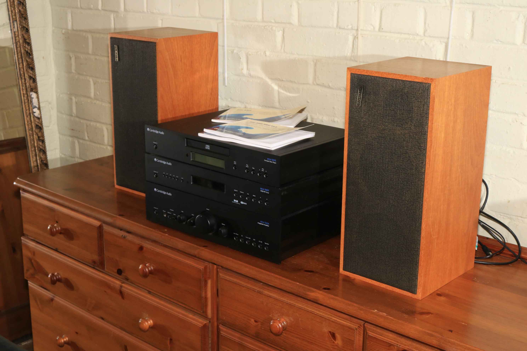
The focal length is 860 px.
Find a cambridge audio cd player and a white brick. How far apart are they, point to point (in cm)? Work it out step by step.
Cambridge audio cd player: pixel (244, 155), depth ≈ 191.5 cm
White brick: pixel (399, 48), depth ≈ 216.3 cm
Difference across the image ≈ 47.5 cm
Depth difference = 216.3 - 191.5 = 24.8 cm
Distance = sqrt(difference across the image^2 + depth difference^2) = sqrt(47.5^2 + 24.8^2) = 53.6 cm
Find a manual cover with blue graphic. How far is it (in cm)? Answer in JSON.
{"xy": [257, 133], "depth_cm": 197.2}
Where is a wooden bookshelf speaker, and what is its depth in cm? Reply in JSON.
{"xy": [412, 171], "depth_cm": 172.8}
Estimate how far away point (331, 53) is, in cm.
228.5
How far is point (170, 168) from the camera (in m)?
2.083
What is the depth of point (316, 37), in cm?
230.6
